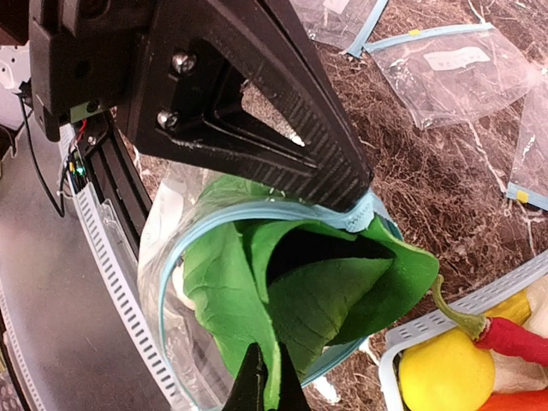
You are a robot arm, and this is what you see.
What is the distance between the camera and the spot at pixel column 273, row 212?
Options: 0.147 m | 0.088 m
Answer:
0.088 m
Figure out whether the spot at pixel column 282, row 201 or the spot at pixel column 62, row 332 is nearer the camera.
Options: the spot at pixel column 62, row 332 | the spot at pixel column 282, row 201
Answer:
the spot at pixel column 282, row 201
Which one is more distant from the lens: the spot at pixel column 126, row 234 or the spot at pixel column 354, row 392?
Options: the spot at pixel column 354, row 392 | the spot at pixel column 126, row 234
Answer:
the spot at pixel column 126, row 234
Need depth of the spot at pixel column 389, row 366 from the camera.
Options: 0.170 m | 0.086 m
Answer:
0.170 m
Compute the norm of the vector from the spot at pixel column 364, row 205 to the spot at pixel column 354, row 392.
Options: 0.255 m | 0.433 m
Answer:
0.255 m
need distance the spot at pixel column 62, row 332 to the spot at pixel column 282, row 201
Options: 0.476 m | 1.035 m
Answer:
0.476 m
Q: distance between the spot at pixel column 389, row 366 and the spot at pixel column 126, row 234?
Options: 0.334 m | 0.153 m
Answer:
0.334 m
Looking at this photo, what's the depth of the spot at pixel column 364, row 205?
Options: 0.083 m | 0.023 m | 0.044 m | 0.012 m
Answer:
0.083 m
